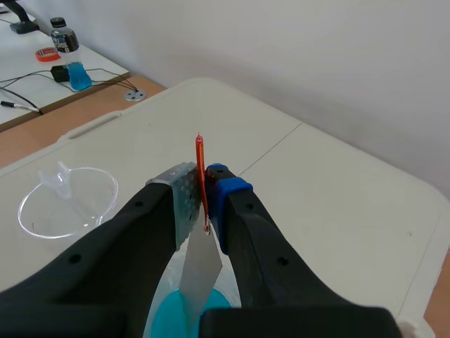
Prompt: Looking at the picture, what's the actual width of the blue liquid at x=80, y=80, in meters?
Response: 0.06

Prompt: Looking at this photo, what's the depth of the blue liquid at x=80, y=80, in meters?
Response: 0.94

